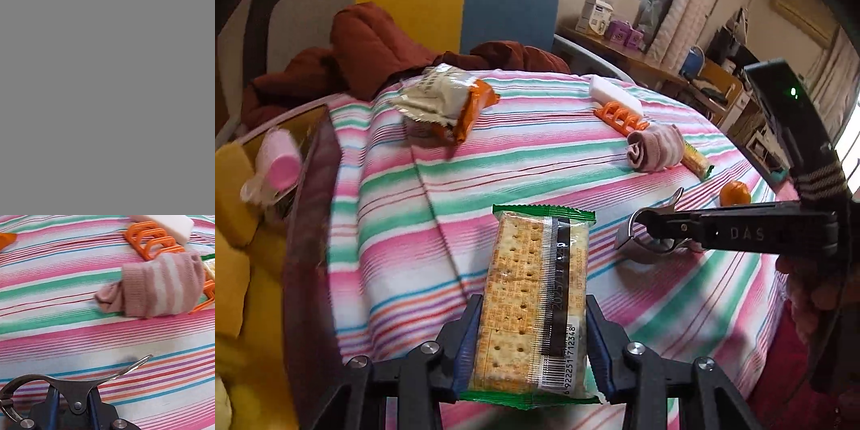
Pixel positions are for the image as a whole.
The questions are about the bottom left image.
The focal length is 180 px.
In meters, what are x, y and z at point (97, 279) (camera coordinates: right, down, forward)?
(-0.009, -0.044, 0.178)

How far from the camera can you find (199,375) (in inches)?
5.33

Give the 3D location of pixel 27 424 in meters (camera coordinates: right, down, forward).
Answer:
(-0.037, 0.049, 0.070)

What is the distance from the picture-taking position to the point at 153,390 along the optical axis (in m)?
0.128

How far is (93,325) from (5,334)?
81 millimetres

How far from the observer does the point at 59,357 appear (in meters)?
0.138

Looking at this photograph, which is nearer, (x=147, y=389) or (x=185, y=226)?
(x=147, y=389)

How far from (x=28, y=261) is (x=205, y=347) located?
21.3 cm

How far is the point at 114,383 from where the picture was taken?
13.0cm

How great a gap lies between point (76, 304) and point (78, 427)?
4.21 inches

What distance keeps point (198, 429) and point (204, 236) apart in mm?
267

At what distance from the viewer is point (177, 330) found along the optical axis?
0.155 m

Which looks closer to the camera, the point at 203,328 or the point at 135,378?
the point at 135,378

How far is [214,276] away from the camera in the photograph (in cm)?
17.3

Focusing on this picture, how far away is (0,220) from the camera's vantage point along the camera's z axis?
24.9 centimetres

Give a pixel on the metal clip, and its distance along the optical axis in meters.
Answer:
(61, 386), 0.109 meters

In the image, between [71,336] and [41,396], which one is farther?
[71,336]

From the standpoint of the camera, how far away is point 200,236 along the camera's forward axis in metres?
0.232
